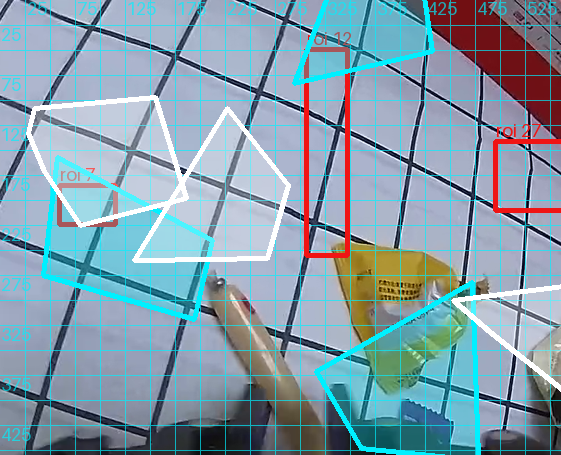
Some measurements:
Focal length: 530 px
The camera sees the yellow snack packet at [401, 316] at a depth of 0.180 m.
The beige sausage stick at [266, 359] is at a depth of 0.178 m.
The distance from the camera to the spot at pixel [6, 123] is 0.175 m.
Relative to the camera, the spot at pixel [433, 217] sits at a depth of 0.236 m.
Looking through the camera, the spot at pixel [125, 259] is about 0.179 m away.
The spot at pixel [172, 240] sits 0.188 m from the camera.
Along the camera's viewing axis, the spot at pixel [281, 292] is 0.197 m out.
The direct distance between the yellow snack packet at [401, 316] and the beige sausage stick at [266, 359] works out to 0.049 m.
